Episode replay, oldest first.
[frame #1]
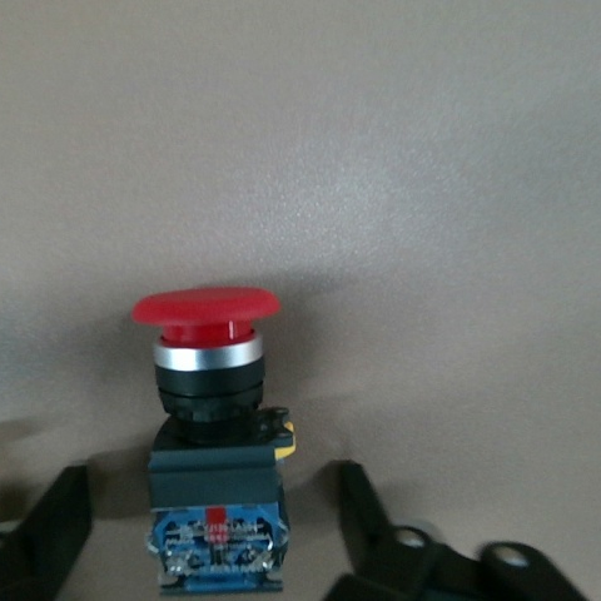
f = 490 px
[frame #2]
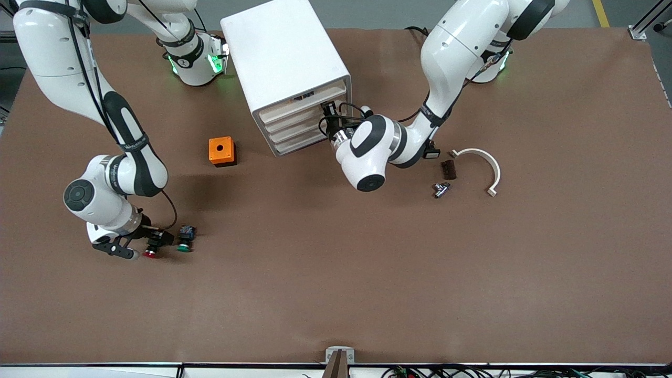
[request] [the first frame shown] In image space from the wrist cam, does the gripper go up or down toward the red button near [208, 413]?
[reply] up
